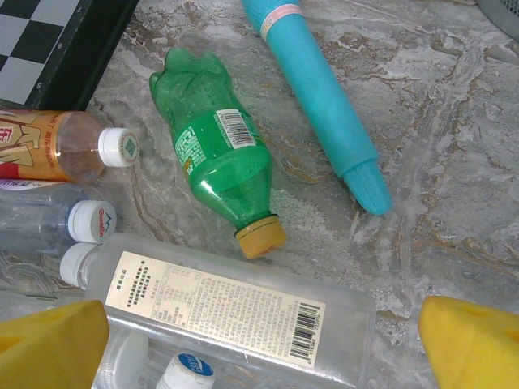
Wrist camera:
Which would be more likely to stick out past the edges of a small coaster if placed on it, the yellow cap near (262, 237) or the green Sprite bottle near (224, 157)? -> the green Sprite bottle
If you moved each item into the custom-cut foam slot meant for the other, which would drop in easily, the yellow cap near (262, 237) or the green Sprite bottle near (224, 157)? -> the yellow cap
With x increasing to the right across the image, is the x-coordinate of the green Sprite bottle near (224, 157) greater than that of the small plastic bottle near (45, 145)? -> yes
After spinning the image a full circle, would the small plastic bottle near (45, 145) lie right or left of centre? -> left
